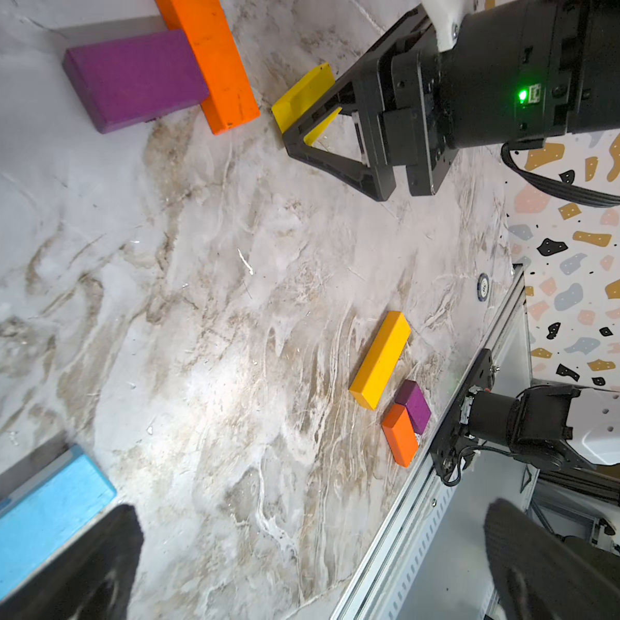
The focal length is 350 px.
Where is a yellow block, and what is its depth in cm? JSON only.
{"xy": [382, 358], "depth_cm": 32.4}
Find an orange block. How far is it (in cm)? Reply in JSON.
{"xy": [396, 424], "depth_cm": 35.2}
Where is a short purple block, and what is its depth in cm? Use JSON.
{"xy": [409, 397], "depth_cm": 36.8}
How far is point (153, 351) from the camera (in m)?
0.192
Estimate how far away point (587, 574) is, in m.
0.066
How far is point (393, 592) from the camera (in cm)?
40.3
